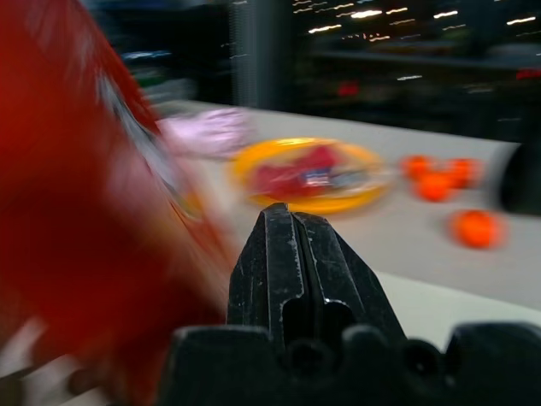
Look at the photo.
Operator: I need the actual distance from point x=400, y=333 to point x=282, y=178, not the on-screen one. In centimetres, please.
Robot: approx. 32.6 cm
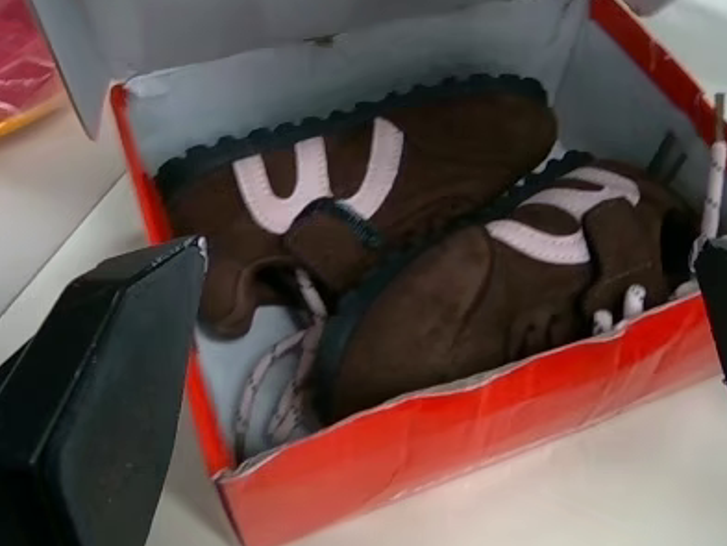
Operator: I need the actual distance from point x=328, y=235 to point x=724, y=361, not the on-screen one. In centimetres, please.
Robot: approx. 17.6 cm
